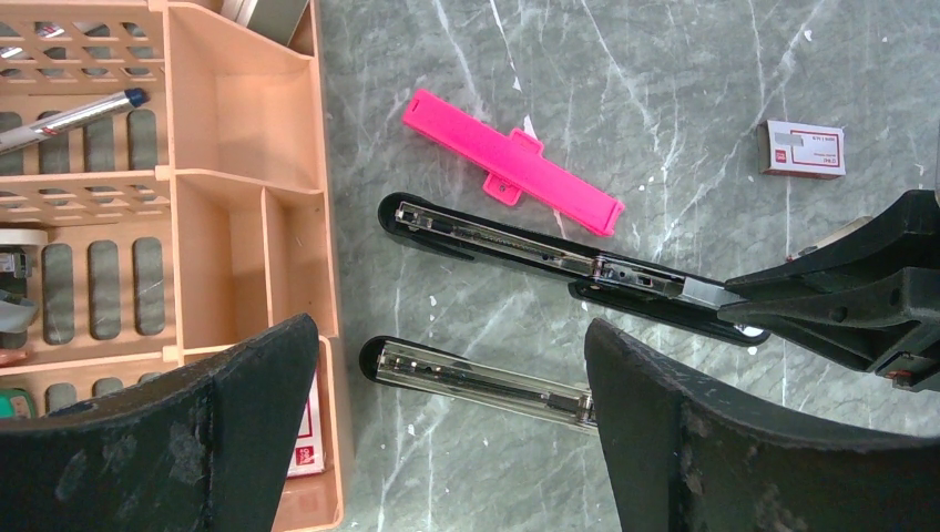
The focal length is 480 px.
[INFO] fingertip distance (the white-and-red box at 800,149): 35.6 cm.
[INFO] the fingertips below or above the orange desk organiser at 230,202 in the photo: Below.
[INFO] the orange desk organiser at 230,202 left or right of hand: Left.
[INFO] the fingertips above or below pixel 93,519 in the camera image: Above.
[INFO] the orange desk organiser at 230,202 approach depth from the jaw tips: 11.2 cm.
